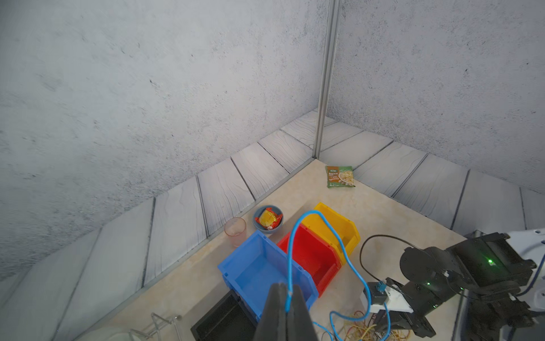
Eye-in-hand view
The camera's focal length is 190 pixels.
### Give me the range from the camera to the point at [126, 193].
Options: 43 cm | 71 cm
43 cm

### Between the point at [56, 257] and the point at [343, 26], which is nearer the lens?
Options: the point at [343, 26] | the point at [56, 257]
the point at [56, 257]

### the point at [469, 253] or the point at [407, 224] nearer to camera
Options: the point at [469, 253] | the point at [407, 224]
the point at [469, 253]

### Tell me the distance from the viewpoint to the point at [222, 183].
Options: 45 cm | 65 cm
65 cm

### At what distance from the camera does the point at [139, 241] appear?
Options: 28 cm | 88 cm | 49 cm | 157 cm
49 cm

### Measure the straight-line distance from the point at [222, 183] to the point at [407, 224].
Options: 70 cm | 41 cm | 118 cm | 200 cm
70 cm

